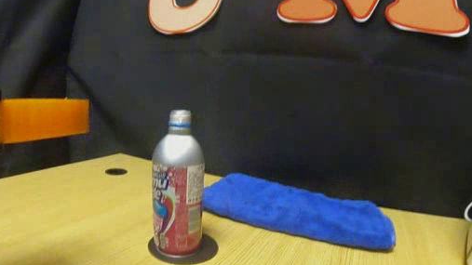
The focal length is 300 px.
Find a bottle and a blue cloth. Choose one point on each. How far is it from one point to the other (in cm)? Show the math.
Bottle: at (177, 163), depth ≈ 31.9 cm
Blue cloth: at (268, 205), depth ≈ 51.1 cm
Difference in the image plane ≈ 14.2 cm
Depth difference = 51.1 - 31.9 = 19.2 cm
Distance = sqrt(difference in the image plane^2 + depth difference^2) = sqrt(14.2^2 + 19.2^2) = 23.9 cm
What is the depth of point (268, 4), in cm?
55.0
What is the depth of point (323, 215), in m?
0.470
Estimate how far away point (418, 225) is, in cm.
47.3
